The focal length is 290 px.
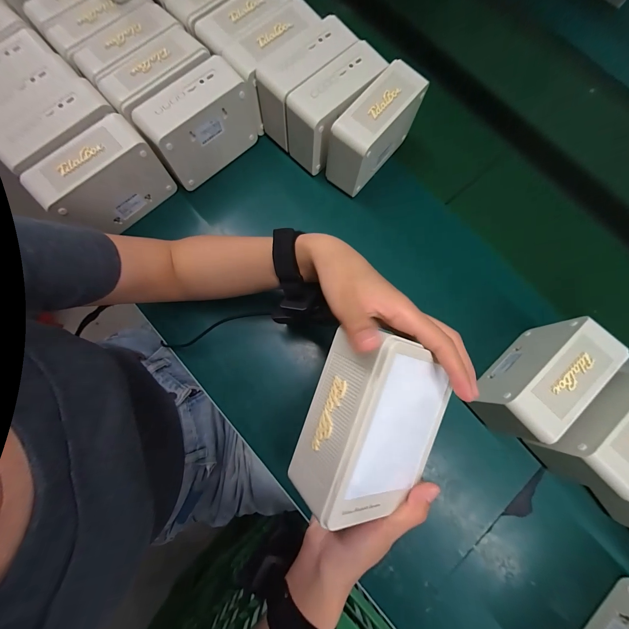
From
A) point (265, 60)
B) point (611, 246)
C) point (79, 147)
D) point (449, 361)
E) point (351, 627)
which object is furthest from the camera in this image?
point (611, 246)

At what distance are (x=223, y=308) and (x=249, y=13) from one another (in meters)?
0.39

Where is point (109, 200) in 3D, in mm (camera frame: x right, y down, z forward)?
(-262, -145, 371)

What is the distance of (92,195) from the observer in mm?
353

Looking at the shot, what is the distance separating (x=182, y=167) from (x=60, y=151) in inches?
5.02

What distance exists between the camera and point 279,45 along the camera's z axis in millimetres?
376

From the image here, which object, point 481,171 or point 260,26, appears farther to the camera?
point 481,171

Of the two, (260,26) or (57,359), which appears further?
(260,26)

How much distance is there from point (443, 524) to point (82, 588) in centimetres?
36.4

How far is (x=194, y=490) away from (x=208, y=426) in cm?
9.1

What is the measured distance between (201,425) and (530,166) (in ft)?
2.17

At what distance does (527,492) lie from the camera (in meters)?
0.37

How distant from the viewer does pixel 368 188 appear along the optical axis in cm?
45.3

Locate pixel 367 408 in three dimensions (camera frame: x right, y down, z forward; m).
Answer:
(0.036, 0.063, 0.195)

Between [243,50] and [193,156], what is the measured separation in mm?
145

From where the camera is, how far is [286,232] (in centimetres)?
26.7

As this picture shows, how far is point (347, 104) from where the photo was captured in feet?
1.18

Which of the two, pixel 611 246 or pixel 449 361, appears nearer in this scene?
pixel 449 361

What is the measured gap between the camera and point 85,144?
336 mm

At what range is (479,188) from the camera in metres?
0.47

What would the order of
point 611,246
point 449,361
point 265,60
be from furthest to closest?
point 611,246
point 265,60
point 449,361

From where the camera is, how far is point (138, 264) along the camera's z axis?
292 millimetres

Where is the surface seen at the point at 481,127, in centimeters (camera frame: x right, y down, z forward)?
(28.2, -31.8, 49.4)
